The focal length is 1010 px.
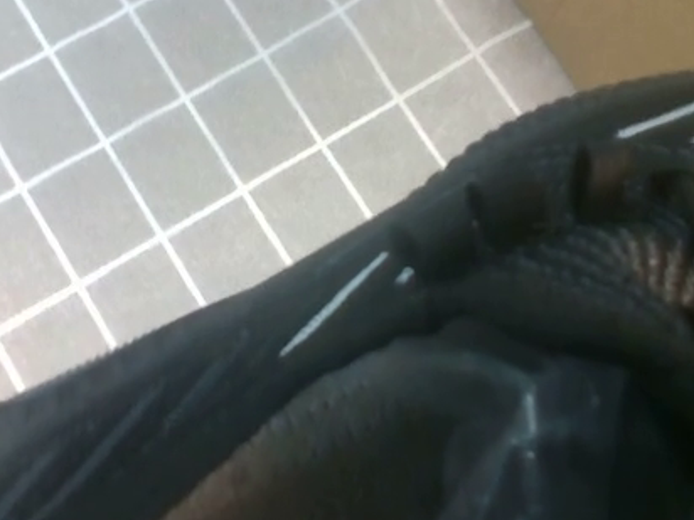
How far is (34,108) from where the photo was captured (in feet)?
1.40

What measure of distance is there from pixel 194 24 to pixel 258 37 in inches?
1.12

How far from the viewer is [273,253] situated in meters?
0.42

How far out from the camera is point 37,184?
16.46 inches

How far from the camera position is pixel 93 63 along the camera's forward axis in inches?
17.02

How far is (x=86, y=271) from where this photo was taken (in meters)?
0.41

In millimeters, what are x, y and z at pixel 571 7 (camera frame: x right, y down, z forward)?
(90, -101, 409)

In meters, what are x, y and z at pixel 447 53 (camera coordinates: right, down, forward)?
(0.044, -0.090, 0.444)

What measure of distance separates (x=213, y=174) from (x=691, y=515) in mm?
351

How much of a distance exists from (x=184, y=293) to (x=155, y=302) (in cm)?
1.2

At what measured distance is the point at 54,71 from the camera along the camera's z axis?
430 millimetres

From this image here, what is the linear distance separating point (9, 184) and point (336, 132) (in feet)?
0.45

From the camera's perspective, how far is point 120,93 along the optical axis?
1.410ft

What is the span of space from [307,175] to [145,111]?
0.07m

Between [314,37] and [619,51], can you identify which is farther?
[314,37]

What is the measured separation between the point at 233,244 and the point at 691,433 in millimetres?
326

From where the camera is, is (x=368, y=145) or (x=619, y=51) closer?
(x=619, y=51)

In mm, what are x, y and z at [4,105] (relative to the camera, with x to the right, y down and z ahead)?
(-145, -66, 425)

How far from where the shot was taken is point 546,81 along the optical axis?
44.3cm

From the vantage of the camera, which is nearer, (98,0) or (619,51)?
(619,51)

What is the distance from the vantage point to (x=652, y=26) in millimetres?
365
